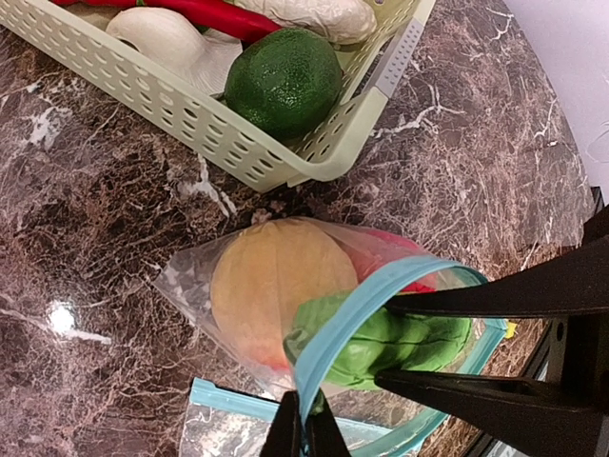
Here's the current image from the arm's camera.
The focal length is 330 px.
Looking through the camera, the point at column 99, row 71 is about 15 cm away.
Of the point at column 398, row 229 and the point at column 38, row 308, the one with the larger depth is the point at column 398, row 229.
The camera is separated from the point at column 136, row 376 by 17 cm.
Between the point at column 422, row 212 and the point at column 88, row 321, the one closer to the camera is the point at column 88, row 321.
